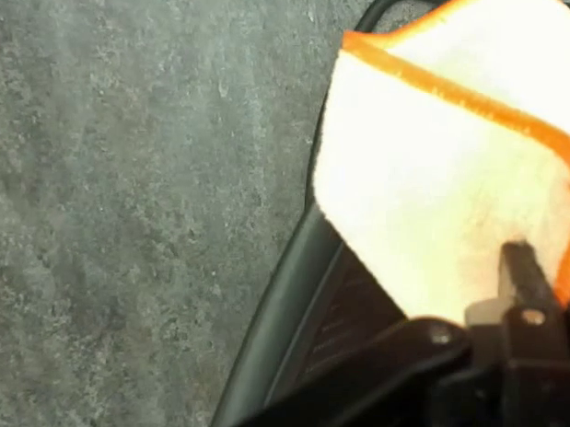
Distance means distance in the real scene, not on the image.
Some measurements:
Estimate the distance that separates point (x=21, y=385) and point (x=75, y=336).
Approximately 16 centimetres
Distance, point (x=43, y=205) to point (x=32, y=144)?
Approximately 11 centimetres
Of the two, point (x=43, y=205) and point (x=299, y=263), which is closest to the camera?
Point (x=299, y=263)
